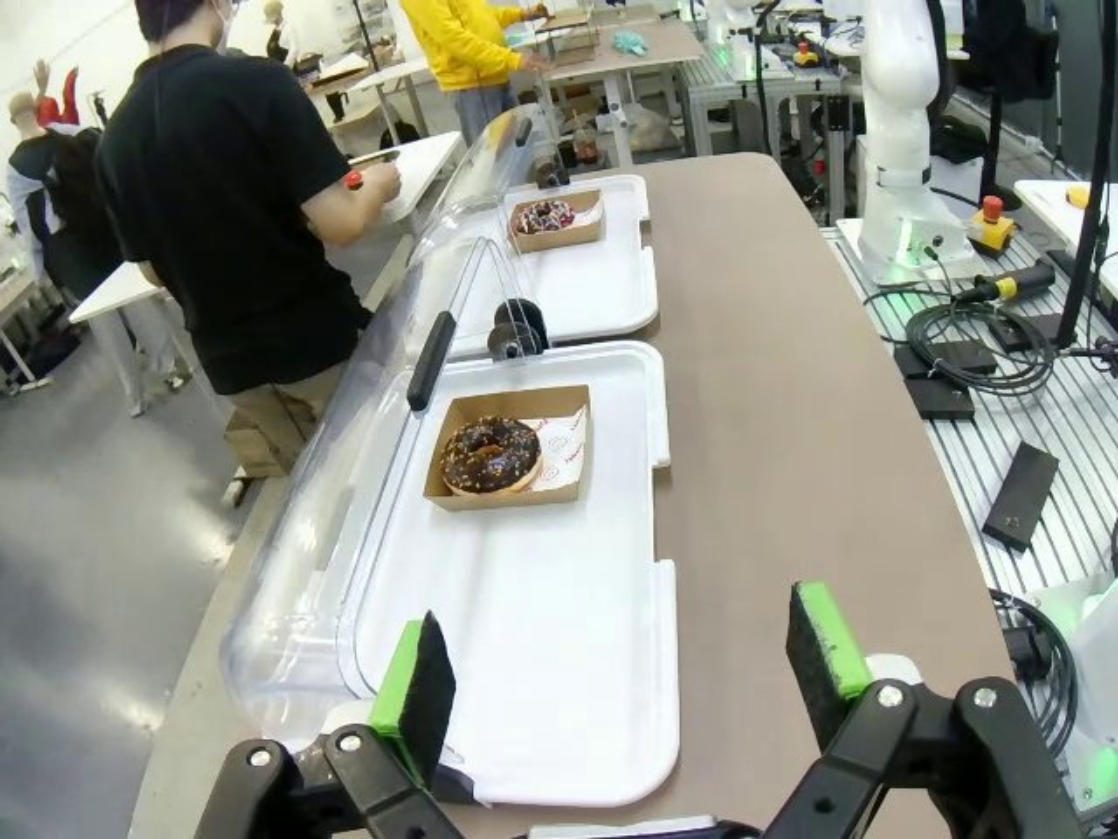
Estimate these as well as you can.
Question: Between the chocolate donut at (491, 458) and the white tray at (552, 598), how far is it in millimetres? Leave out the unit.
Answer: 148

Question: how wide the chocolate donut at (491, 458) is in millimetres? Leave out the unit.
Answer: 91

